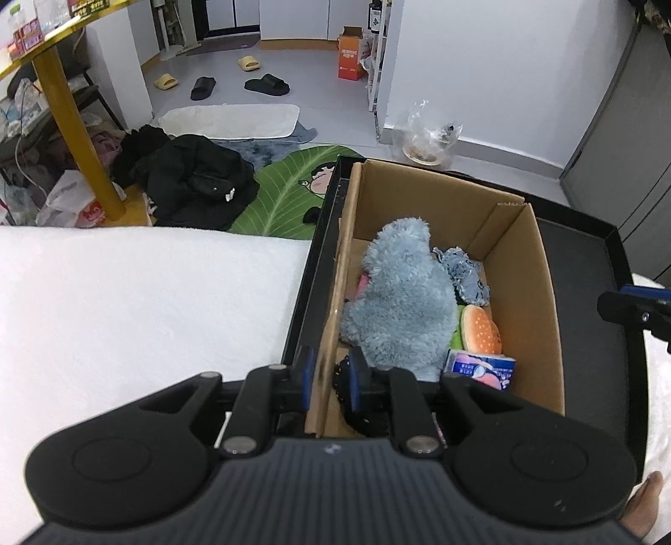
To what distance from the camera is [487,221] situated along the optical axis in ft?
0.804

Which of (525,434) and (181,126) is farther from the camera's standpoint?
(181,126)

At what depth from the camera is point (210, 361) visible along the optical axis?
9.48 inches

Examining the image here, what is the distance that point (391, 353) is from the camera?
204 millimetres

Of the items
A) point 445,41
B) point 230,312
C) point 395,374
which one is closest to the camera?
point 395,374

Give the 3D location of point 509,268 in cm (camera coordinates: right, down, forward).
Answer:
(15.3, -0.9, 23.6)

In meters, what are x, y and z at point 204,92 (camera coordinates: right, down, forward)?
(-0.657, -0.962, 1.301)

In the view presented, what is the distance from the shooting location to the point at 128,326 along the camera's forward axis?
0.249m

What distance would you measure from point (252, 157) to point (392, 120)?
0.538 m

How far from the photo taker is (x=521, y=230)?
222 mm

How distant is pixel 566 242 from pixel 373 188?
0.281 m

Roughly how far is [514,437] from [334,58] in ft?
6.942

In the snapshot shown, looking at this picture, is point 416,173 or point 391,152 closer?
point 416,173

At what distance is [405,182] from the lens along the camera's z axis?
0.230 meters

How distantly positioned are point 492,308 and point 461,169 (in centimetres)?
101.7

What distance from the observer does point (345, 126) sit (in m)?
1.185

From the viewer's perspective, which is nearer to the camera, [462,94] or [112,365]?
[112,365]

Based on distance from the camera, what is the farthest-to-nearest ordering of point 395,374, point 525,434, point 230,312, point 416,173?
point 230,312 > point 416,173 > point 395,374 > point 525,434

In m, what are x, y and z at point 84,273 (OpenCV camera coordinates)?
(-0.280, -0.006, 0.272)

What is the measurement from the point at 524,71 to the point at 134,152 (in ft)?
4.905

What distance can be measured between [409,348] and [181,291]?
0.209 meters

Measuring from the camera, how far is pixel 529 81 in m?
0.793

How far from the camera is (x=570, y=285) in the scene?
0.939 feet
